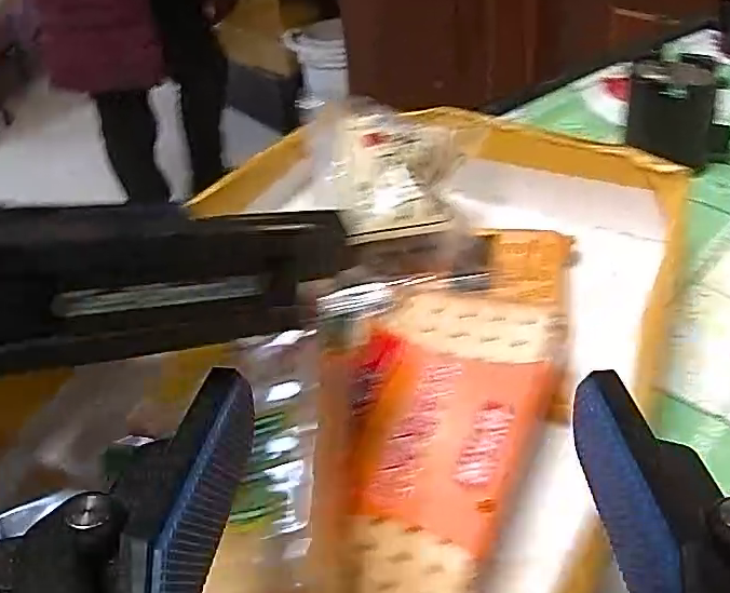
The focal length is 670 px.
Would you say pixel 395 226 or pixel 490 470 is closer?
pixel 490 470

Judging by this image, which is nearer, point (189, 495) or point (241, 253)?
point (189, 495)

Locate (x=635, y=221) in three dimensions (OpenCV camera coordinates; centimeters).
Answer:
(11.9, -3.1, 27.5)

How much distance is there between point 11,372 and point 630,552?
0.094 m

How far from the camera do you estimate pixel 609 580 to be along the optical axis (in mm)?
173

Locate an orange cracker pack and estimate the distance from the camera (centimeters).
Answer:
(451, 454), 17.2 centimeters

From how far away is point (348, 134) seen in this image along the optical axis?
25.7cm

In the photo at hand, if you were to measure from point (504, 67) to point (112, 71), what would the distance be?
2.955ft

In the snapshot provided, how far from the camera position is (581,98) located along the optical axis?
423 millimetres

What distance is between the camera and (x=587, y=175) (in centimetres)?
27.8

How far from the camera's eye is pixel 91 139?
235.3 cm

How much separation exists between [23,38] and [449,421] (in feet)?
11.012

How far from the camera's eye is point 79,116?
2579 mm

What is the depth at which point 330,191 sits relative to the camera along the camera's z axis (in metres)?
0.250

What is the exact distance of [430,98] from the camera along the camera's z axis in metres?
1.626

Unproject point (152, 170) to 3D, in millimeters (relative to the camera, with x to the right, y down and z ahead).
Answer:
(-488, -278, 1444)

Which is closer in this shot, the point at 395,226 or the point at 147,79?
the point at 395,226

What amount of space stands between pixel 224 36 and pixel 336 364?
7.786 ft
